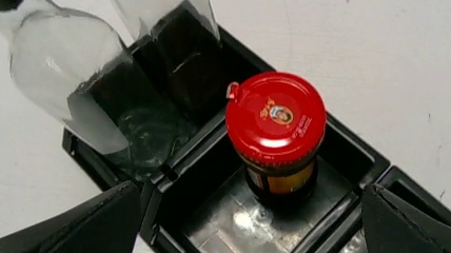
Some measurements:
- the red-lidded jar width, estimated: 6 cm
- the red-lidded jar camera distance: 27 cm
